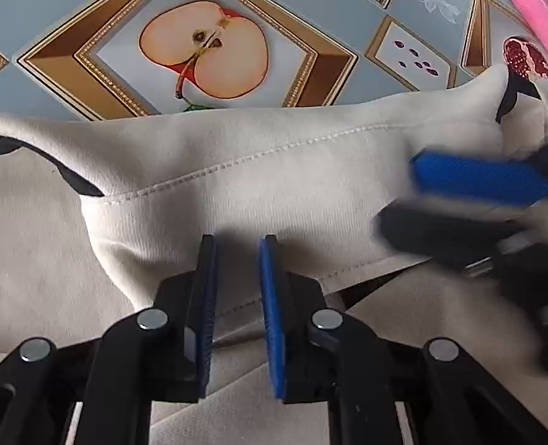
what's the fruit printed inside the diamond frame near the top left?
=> a halved apple
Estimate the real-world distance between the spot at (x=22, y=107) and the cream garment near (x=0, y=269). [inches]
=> 2.9 in
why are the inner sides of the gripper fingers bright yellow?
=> they aren't yellow, the colored part is blue.
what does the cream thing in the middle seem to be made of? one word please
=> fabric
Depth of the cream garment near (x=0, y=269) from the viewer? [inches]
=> 4.1 in
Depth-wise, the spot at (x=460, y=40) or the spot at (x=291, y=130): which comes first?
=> the spot at (x=291, y=130)
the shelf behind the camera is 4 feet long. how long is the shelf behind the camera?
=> 4 feet
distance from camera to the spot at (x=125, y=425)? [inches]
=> 2.1 in
